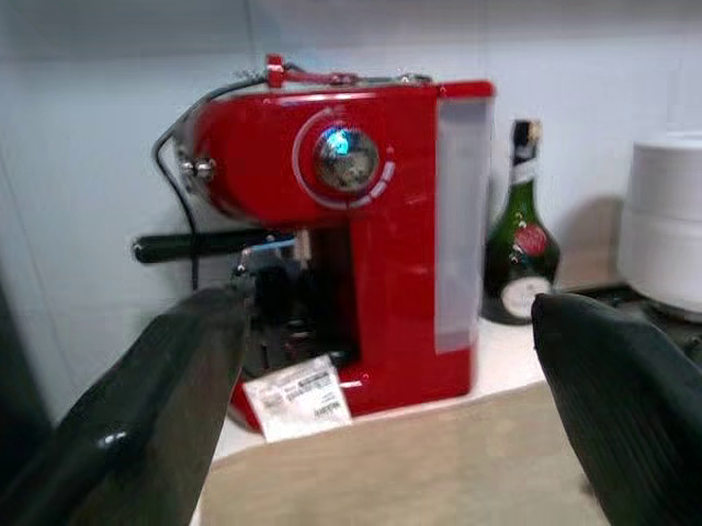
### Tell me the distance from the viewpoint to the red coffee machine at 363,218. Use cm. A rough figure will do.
35 cm

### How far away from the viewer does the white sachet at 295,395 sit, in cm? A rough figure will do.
38 cm

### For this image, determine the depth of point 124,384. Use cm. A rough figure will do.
6 cm

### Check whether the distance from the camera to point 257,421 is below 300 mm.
no

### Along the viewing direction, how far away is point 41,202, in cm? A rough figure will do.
50 cm

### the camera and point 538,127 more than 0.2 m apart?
yes

